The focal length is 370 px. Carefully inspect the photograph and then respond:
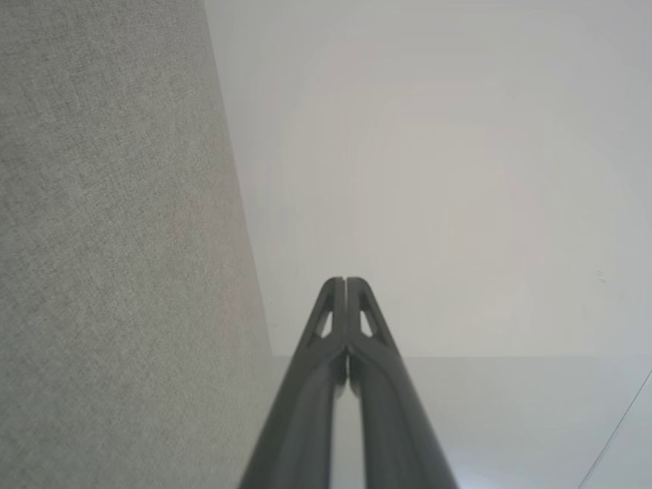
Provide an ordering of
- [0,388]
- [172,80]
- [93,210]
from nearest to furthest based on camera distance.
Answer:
[0,388] < [93,210] < [172,80]

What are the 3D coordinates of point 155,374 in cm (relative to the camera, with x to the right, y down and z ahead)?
(-10.9, 8.3, 24.9)

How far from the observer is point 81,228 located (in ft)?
0.606

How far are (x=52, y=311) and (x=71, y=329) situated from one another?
15mm

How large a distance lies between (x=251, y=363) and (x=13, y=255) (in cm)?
34.1

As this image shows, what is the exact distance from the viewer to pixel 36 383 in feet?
0.539

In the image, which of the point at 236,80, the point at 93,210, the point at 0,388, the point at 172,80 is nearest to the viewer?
the point at 0,388

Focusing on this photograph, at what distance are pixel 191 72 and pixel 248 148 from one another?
13.26 inches

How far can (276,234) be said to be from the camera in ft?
2.369

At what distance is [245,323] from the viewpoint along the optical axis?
43.3cm

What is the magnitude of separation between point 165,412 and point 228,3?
1.705ft

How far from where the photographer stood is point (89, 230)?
189mm

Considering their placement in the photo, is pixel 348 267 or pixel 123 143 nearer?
pixel 123 143

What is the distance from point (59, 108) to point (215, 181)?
174 millimetres

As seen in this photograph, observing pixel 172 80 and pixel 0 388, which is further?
pixel 172 80

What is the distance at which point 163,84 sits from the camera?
0.833 ft

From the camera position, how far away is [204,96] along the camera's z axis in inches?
12.85

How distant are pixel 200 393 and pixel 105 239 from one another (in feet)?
0.552

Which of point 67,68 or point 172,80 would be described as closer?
point 67,68

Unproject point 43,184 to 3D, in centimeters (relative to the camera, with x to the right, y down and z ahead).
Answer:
(-12.1, -2.6, 16.3)

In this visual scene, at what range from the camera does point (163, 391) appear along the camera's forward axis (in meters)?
0.259

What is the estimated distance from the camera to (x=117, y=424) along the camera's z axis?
216 millimetres

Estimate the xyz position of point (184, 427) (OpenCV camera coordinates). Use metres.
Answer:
(-0.105, 0.137, 0.288)
